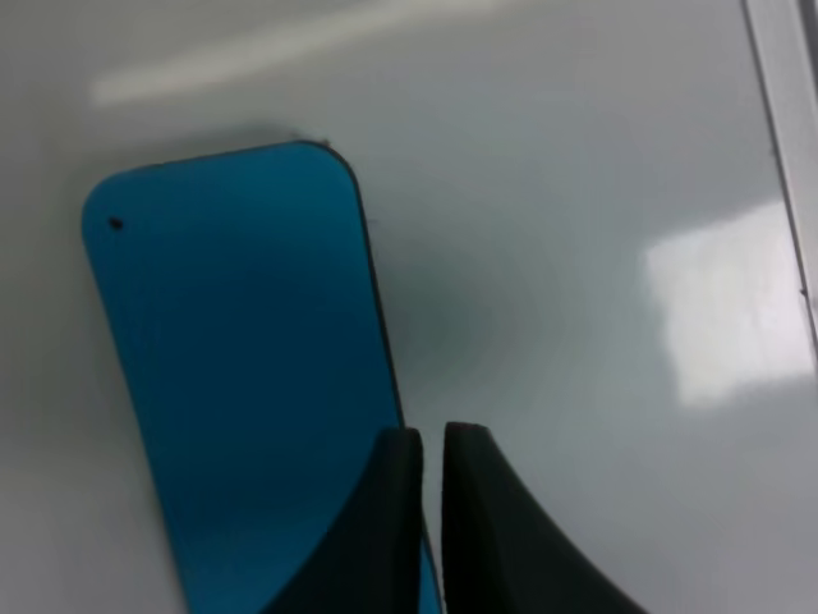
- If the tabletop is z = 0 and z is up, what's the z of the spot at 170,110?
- 0mm
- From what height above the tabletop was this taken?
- 166mm
